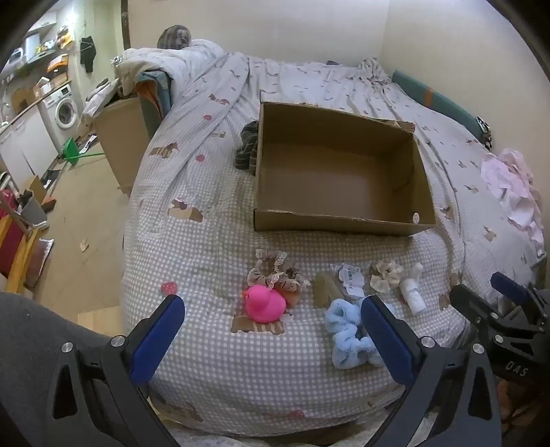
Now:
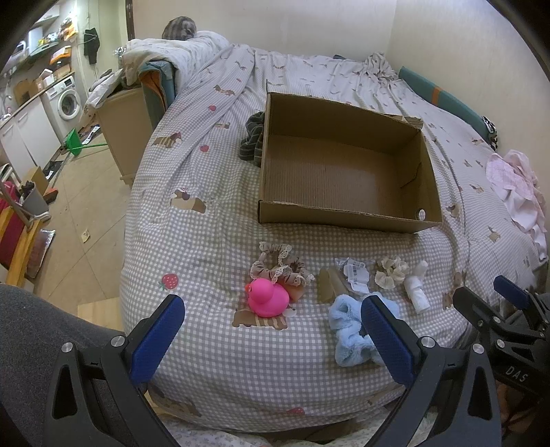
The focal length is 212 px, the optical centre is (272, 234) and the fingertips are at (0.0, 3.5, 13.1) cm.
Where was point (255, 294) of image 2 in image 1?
[253, 300]
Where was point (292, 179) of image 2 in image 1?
[286, 187]
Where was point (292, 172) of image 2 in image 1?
[286, 180]
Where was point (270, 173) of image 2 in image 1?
[265, 182]
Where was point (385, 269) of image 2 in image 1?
[381, 273]
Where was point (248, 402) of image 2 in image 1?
[248, 406]
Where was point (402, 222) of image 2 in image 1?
[396, 226]
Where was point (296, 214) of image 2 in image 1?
[291, 221]
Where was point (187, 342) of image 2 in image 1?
[187, 349]
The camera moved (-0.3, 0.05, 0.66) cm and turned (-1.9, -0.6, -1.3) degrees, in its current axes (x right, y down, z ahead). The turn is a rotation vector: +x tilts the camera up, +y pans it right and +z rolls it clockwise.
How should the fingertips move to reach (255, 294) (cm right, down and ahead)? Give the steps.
Same point in image 1: (253, 300)
Lens distortion: small
With the camera's turn undone = (253, 300) rotated by (1.9, 0.6, 1.3) degrees = (254, 292)
Parallax in y = 292 − 294 = -2 px, too small to triangulate
Depth ≈ 22.5 cm
Right of the camera ≈ -1.8 cm
Down from the camera ≈ 6.6 cm
Offset = (right, down, depth) − fingertips = (-1.8, 6.6, 22.5) − (0.0, 3.5, 13.1) = (-1.8, 3.1, 9.4) cm
Would the fingertips close on that exact spot? no
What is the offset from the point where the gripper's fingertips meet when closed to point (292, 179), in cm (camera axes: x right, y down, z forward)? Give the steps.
Same point in image 1: (286, 187)
Lens distortion: small
With the camera's turn undone = (286, 187) rotated by (1.9, 0.6, 1.3) degrees = (290, 180)
Parallax in x = 290 − 292 = -2 px, too small to triangulate
Depth ≈ 35.1 cm
Right of the camera ≈ 3.3 cm
Down from the camera ≈ -9.3 cm
Offset = (right, down, depth) − fingertips = (3.3, -9.3, 35.1) − (0.0, 3.5, 13.1) = (3.3, -12.8, 22.0) cm
Would the fingertips close on that exact spot? no
